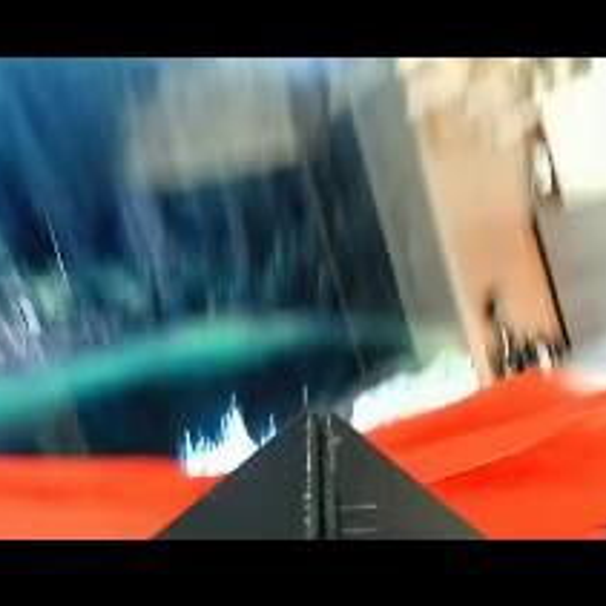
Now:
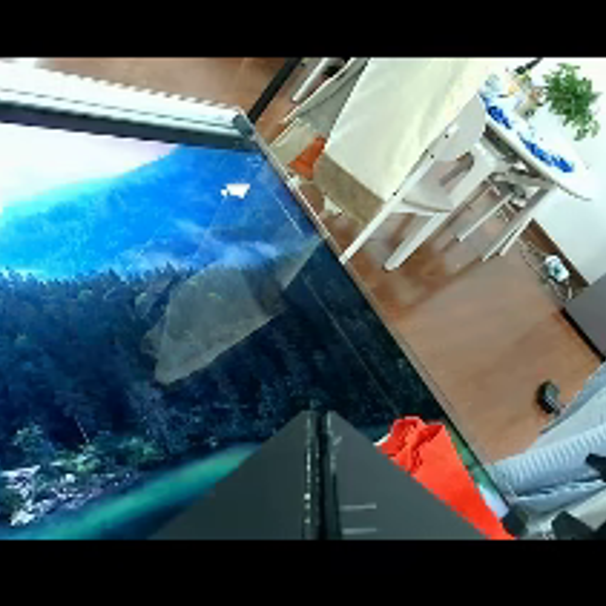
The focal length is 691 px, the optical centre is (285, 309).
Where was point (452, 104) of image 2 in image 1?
out of view
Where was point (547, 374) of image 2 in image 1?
[497, 286]
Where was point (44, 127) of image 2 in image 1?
out of view
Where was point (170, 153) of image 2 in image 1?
out of view
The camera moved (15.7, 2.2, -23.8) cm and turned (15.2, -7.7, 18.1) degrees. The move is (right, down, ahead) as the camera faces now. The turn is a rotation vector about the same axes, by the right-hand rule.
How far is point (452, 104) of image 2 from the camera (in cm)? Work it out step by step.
Same point in image 1: out of view, so can't triangulate
Depth by eye ≈ 112.0 cm
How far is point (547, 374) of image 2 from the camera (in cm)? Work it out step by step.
Same point in image 1: (497, 286)
Lens distortion: small
Corrected for the turn = (497, 286) rotated by (-15.2, 7.7, -18.1) degrees = (617, 387)
Parallax in x = 617 - 547 = 70 px
Pixels from centre = 617 - 285 = 332 px
Depth = (focal length * move right - pixels from centre * move ahead) / parallax = (691 * 15.7 - 332 * (-23.8)) / 70 = (10848.7 - (-7901.6)) / 70 = 18750.3 / 70 = 267.9 cm
